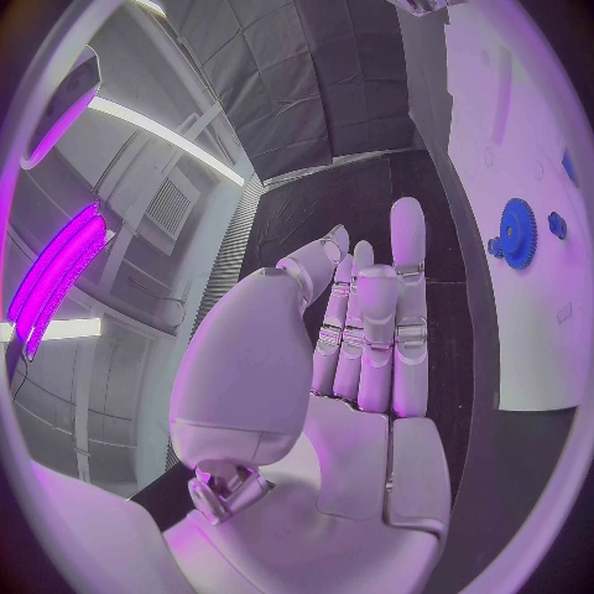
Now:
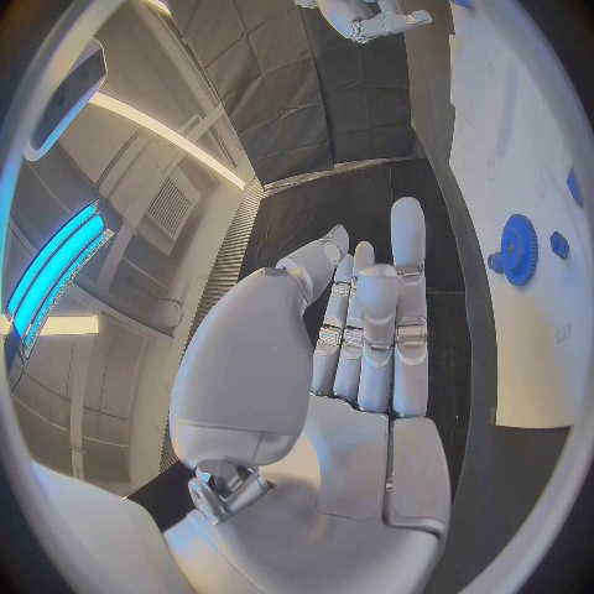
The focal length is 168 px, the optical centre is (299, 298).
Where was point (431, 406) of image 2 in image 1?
[433, 400]
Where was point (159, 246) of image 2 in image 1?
[159, 247]
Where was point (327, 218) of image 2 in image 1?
[327, 211]
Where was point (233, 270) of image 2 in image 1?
[234, 267]
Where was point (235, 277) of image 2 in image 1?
[237, 274]
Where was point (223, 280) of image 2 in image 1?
[224, 277]
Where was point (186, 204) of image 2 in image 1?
[185, 203]
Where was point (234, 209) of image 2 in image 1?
[234, 206]
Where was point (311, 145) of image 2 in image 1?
[309, 139]
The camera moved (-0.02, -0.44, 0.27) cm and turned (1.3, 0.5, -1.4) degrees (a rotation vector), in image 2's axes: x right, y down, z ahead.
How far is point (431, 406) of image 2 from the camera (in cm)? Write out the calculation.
Match in image 1: (433, 400)
Lens distortion: too large to triangulate
Depth ≈ 48.9 cm
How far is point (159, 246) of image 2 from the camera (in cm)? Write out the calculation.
Match in image 1: (159, 247)
Lens distortion: too large to triangulate
Depth ≈ 138.0 cm
